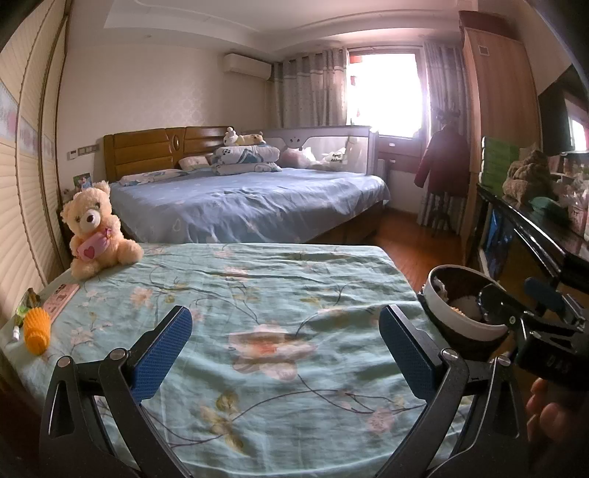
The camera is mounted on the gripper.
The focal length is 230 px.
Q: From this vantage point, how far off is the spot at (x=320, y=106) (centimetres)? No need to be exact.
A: roughly 261 centimetres
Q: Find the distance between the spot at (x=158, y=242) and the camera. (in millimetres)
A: roughly 618 millimetres
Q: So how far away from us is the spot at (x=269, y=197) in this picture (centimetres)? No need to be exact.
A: roughly 83 centimetres
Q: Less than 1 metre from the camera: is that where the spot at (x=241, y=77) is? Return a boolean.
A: false
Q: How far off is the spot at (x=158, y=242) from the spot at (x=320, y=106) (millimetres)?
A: roughly 2823 millimetres
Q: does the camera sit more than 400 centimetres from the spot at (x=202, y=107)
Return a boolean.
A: false
